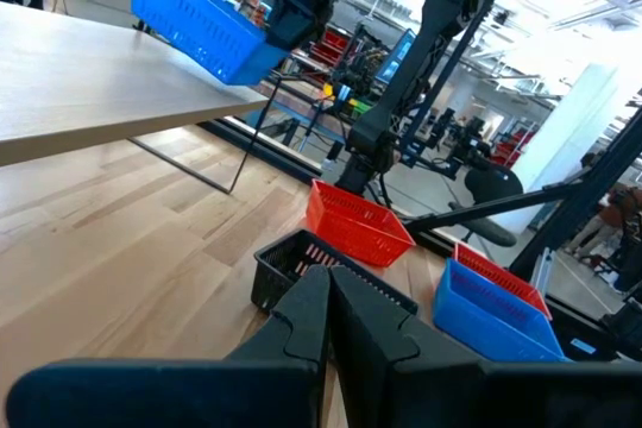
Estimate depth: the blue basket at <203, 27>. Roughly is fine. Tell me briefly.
41 cm from the camera.
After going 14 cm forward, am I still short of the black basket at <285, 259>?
yes
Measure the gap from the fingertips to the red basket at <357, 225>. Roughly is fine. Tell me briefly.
It measures 44 cm.
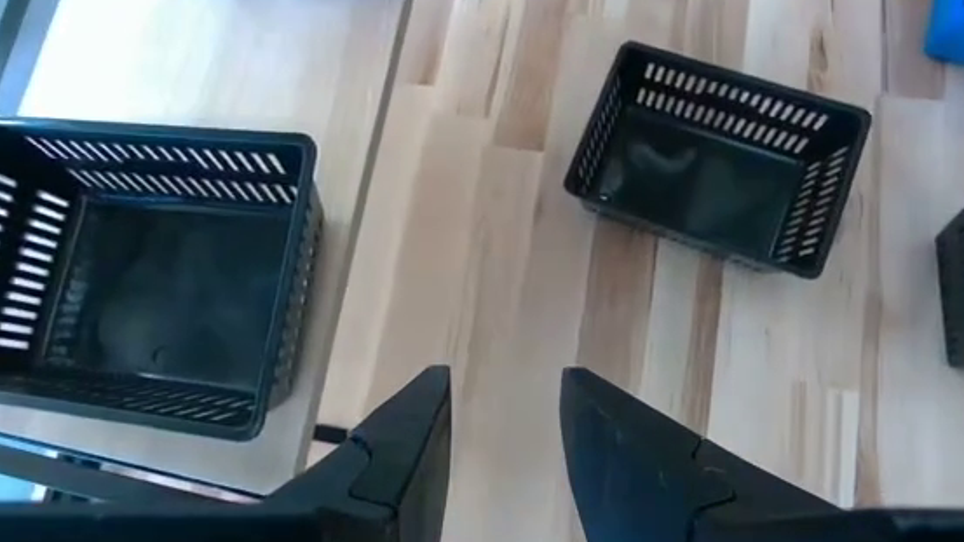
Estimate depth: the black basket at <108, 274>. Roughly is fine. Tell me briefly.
26 cm from the camera.
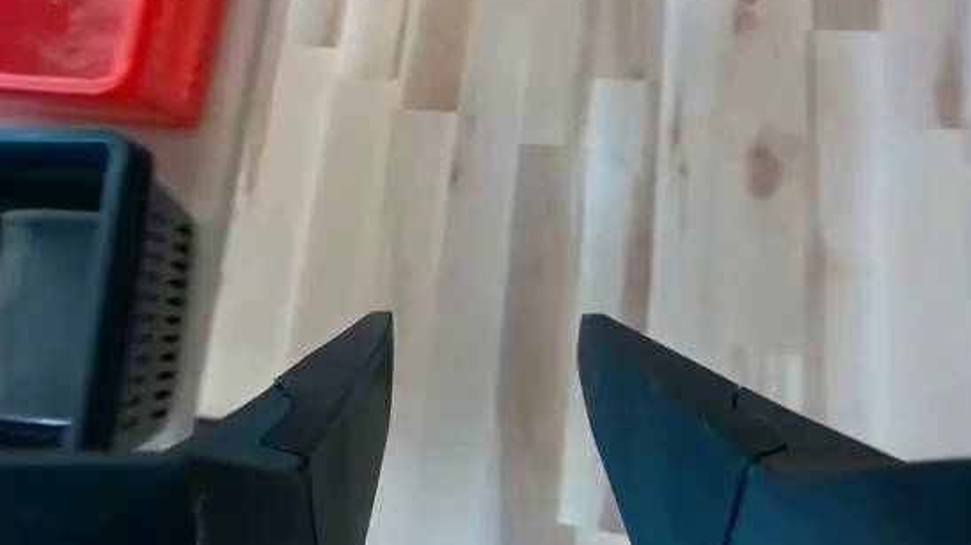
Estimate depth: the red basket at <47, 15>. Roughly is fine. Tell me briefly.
40 cm from the camera.
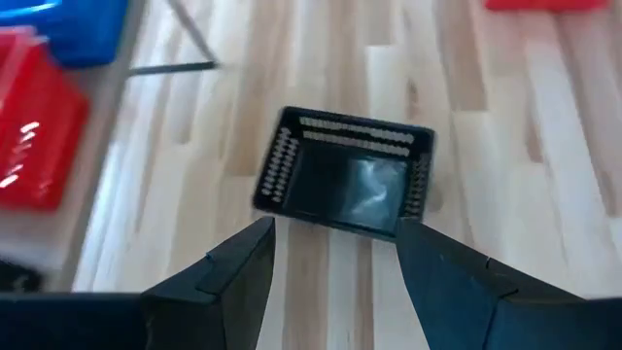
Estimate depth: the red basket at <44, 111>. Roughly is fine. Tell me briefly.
21 cm from the camera.
